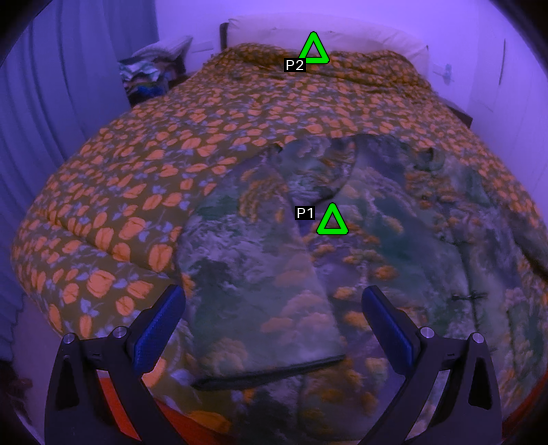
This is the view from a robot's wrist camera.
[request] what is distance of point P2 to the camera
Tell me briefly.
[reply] Roughly 110.3 cm.
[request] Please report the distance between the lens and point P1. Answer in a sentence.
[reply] The depth is 26.4 cm.
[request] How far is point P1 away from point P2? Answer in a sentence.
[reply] They're about 154.5 cm apart.
